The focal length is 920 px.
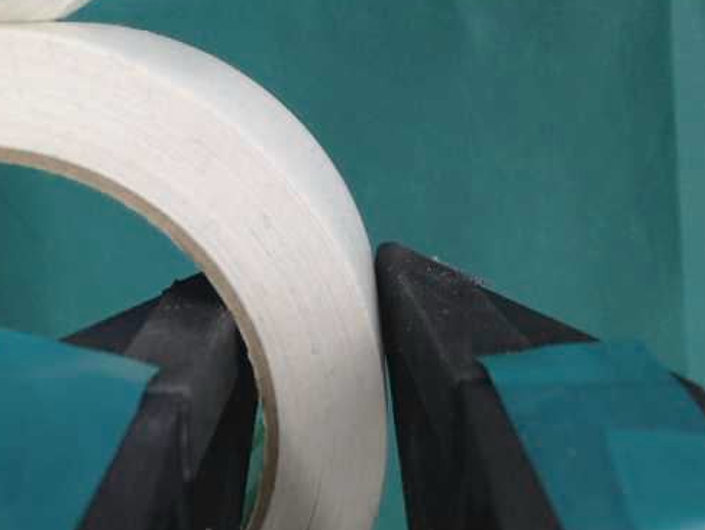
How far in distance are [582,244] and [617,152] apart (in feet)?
0.10

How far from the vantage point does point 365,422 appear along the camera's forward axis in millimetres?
126

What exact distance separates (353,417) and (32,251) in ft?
0.69

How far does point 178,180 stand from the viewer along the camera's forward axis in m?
0.11

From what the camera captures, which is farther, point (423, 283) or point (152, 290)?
point (152, 290)

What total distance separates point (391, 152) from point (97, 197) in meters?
0.10

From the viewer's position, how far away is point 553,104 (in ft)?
0.99

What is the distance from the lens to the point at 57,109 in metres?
0.11

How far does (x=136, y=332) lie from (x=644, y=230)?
9.19 inches

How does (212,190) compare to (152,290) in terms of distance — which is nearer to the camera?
(212,190)

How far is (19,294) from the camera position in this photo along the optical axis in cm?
30.5

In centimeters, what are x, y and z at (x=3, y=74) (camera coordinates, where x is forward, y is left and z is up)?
(10.5, 4.1, 2.2)

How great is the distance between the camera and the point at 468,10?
0.30m

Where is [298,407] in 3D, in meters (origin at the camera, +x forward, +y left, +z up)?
(0.123, 0.007, -0.019)

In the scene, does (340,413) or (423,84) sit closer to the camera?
(340,413)

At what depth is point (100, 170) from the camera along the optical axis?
4.31 inches

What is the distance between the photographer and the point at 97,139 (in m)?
0.11

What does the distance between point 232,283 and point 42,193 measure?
0.685 feet

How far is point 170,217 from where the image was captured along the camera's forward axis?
11.2cm

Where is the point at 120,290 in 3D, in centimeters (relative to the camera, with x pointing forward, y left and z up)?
(30.5, 7.8, -0.9)

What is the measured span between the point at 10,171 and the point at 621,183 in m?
0.20
